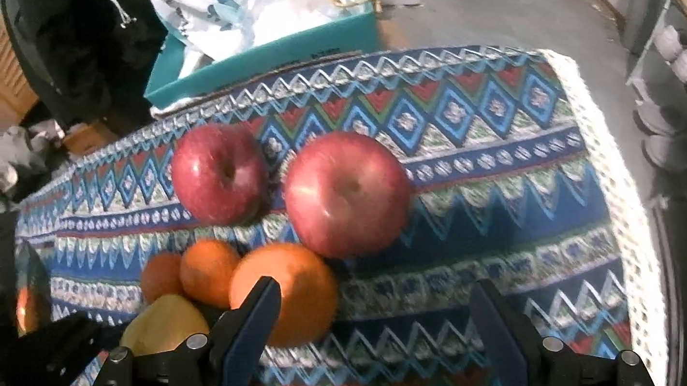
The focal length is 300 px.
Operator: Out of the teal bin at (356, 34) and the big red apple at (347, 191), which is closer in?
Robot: The big red apple
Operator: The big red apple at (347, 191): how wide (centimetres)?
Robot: Roughly 6.5 cm
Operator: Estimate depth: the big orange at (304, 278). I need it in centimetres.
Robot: Roughly 14.4 cm
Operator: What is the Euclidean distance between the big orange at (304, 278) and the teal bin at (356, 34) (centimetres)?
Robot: Roughly 30.6 cm
